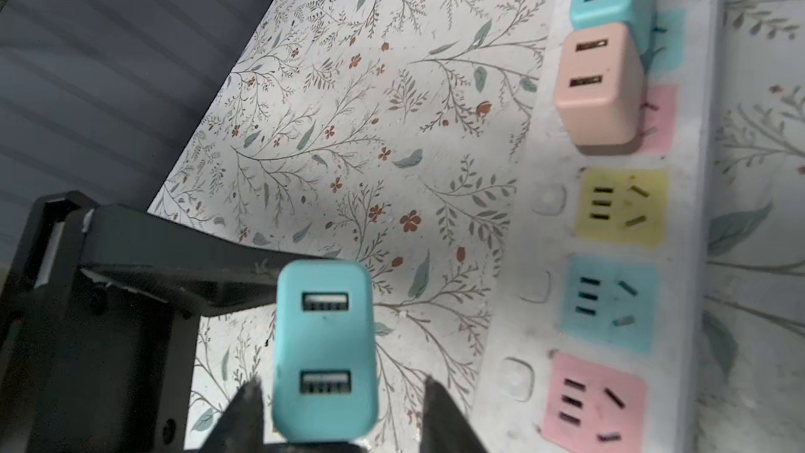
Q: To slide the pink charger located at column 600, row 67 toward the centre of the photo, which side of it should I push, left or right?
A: right
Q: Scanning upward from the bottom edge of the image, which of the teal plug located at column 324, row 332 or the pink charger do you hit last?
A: the pink charger
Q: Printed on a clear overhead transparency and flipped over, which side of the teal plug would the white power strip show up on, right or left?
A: left
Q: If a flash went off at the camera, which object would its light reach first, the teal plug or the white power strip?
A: the teal plug
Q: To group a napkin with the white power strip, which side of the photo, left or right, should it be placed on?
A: right
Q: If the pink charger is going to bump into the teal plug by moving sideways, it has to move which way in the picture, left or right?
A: left
